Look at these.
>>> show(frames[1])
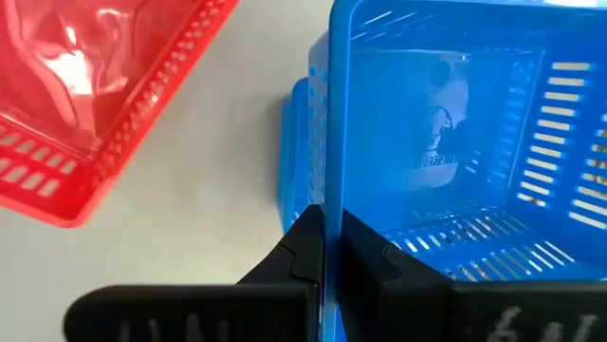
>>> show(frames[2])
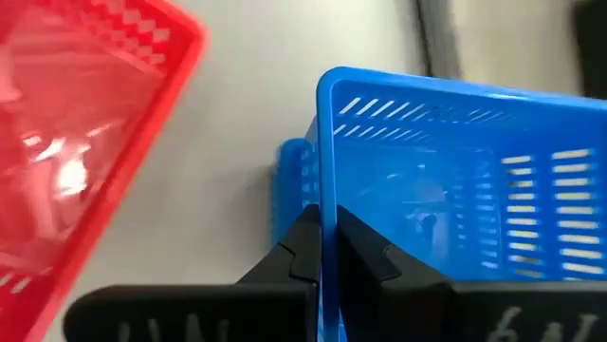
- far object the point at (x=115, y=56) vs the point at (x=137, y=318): the point at (x=115, y=56)
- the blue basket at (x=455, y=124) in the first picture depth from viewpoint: 19.9cm
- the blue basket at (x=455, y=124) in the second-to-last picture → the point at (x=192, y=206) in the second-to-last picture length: 19.4cm
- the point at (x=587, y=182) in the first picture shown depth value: 18.4cm
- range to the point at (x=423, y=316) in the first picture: 4.0cm
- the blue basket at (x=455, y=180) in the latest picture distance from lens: 19.7cm
